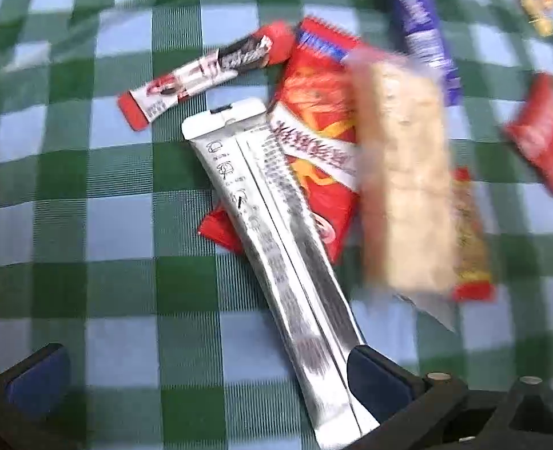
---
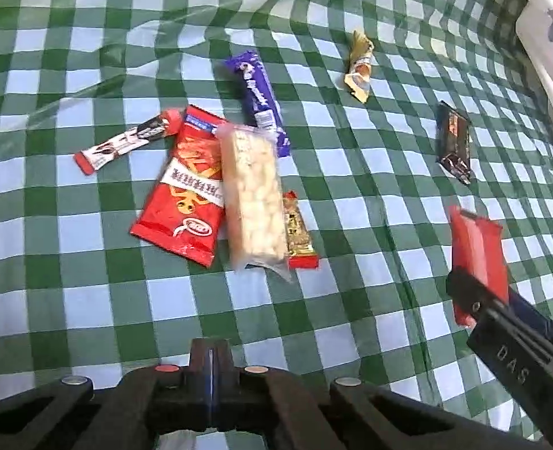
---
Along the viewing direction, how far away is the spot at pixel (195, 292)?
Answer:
30.8 cm
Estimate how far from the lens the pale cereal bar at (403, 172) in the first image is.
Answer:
18.2 cm
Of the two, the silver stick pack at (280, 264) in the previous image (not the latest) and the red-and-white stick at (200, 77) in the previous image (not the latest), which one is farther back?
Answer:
the red-and-white stick
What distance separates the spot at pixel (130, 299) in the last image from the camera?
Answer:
28.7 cm
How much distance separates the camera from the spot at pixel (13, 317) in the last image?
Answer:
24.6 cm
